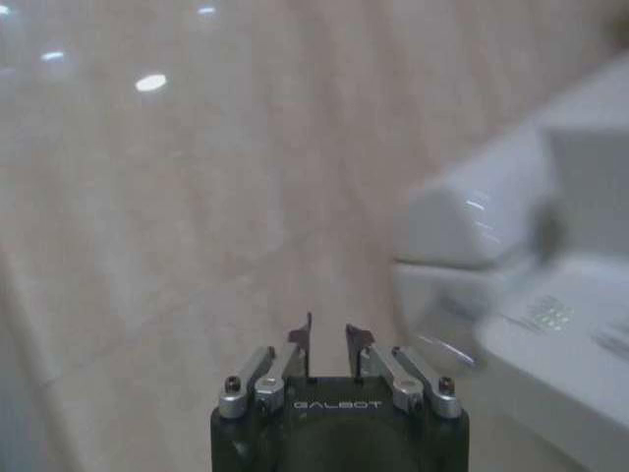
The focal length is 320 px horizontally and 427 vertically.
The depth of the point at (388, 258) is 55cm.
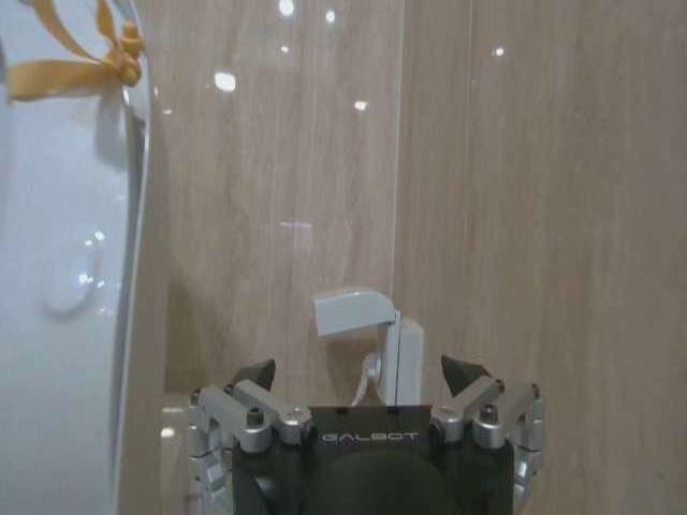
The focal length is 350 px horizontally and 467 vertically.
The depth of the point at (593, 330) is 24cm.
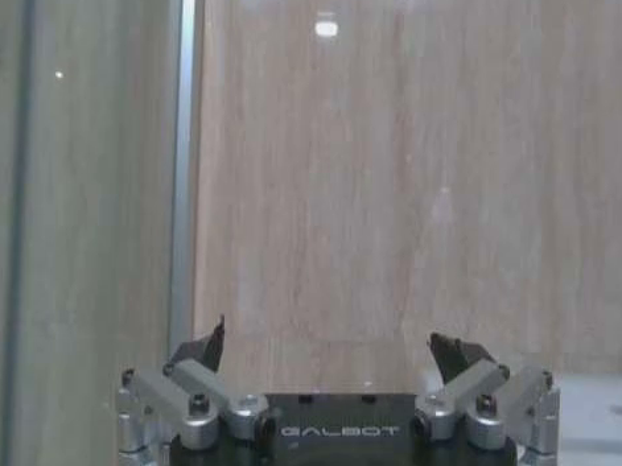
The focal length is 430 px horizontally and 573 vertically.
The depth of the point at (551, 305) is 72cm.
